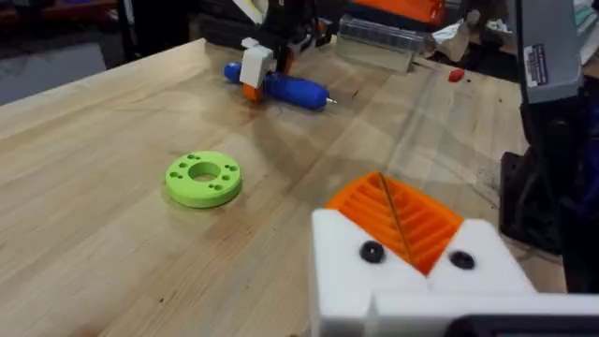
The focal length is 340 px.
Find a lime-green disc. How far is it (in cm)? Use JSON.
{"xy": [202, 177], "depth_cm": 43.0}
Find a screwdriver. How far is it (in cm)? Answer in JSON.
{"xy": [298, 92], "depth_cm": 59.2}
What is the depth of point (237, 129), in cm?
53.5
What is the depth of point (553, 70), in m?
0.35
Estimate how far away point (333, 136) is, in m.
0.55
